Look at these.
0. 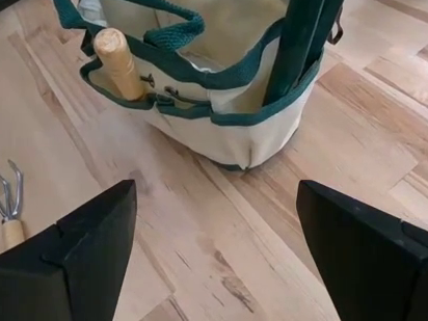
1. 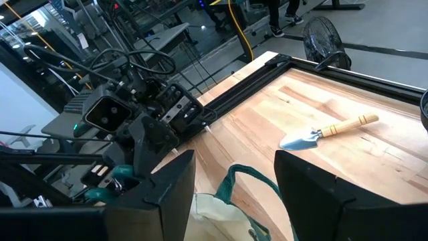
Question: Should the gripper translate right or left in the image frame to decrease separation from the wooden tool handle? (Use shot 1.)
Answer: right

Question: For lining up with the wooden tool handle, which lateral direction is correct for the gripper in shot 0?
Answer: left

